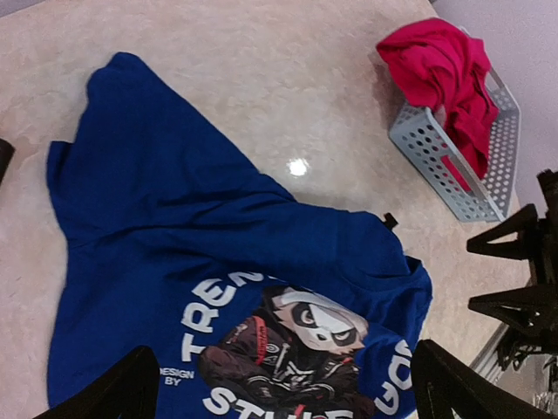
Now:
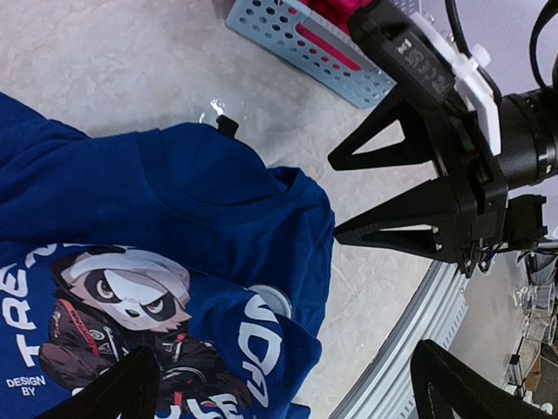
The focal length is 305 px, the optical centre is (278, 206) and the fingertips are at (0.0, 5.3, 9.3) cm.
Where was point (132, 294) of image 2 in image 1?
[328, 324]
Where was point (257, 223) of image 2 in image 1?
[384, 293]
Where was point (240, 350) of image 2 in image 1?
[387, 373]
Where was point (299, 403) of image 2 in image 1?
out of view
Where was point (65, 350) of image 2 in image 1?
[228, 355]
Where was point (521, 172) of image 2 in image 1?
out of view
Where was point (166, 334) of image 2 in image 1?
[337, 356]
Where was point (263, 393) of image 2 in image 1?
[392, 405]
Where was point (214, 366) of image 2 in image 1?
[346, 386]
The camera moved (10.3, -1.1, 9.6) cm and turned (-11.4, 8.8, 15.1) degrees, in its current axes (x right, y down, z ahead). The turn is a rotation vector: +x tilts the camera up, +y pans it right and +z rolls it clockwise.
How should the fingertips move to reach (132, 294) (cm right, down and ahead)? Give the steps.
Match in image 1: (328, 324)
Lens distortion: too large to triangulate
Estimated depth ≈ 15.2 cm
Right of the camera ≈ -8.1 cm
Down from the camera ≈ 4.9 cm
Offset = (right, down, depth) - fingertips = (-8.1, 4.9, 15.2) - (0.0, 5.3, 9.3) = (-8.1, -0.4, 5.9) cm
Between the fingers? no
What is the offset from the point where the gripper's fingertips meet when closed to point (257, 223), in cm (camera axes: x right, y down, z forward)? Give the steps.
Match in image 1: (384, 293)
Lens distortion: too large to triangulate
Estimated depth ≈ 26.1 cm
Right of the camera = (x - centre x) × depth / focal length = (257 - 278) × 26.1 / 305 = -1.8 cm
Down from the camera = (y - centre y) × depth / focal length = (223 - 206) × 26.1 / 305 = 1.5 cm
Offset = (right, down, depth) - fingertips = (-1.8, 1.5, 26.1) - (0.0, 5.3, 9.3) = (-1.8, -3.8, 16.8) cm
Between the fingers? no
